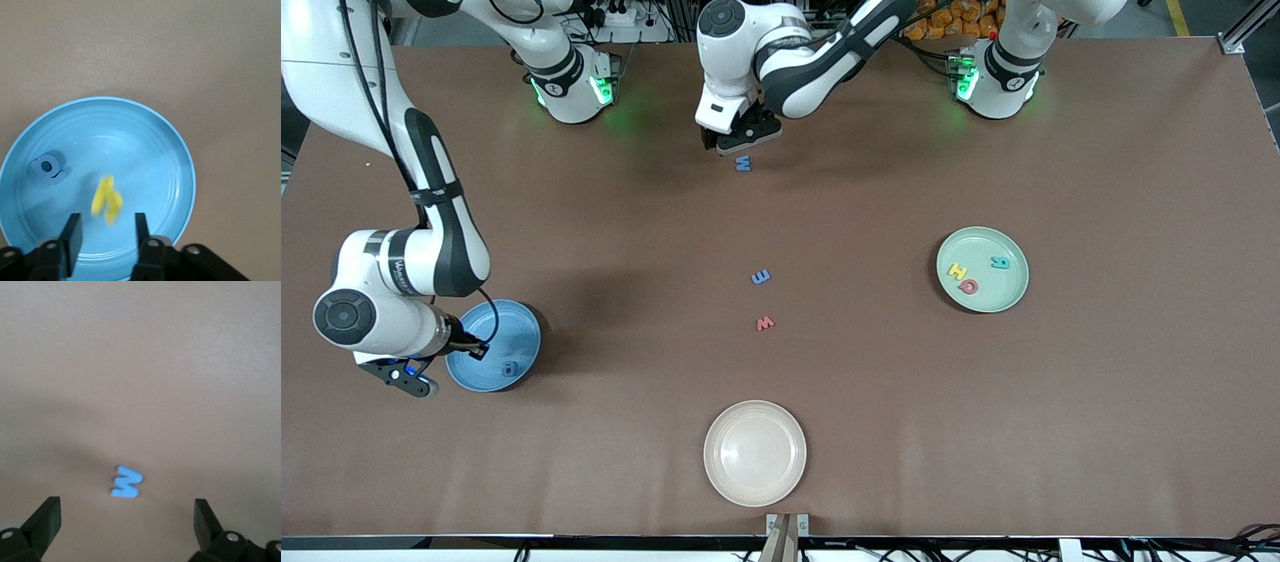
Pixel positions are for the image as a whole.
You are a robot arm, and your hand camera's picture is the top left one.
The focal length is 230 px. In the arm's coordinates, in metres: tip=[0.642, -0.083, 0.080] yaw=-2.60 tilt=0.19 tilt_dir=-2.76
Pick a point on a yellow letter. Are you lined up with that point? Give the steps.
Yellow letter: pixel (110, 201)
Where the gripper would land: (98, 187)
Offset right in the picture ≈ 0.012 m
Offset up in the picture ≈ -0.015 m
Picture right, in the arm's axes = (cos(yaw), sin(yaw)) = (cos(-2.60), sin(-2.60)) = (-0.857, -0.516)
Picture up, in the arm's axes = (-sin(yaw), cos(yaw)) = (0.516, -0.857)
Move = offset right × picture right + offset up × picture up = 0.012 × (-0.857, -0.516) + (-0.015) × (0.516, -0.857) = (-0.018, 0.007) m
New position = tip + move = (0.642, -0.083) + (-0.018, 0.007) = (0.624, -0.076) m
Length of the move = √((-0.018)² + 0.007²) = 0.019 m
Lined up (within 0.02 m)? 0.019 < 0.02, so yes
